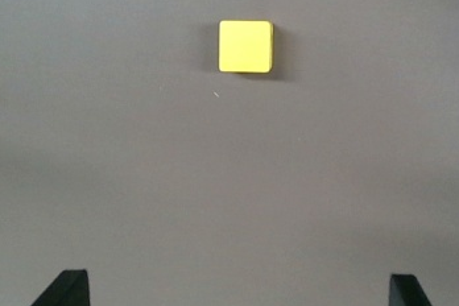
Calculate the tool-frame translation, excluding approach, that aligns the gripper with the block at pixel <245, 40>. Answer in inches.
1in to the left; 3in up.
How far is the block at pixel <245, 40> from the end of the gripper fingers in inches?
Roughly 14in.
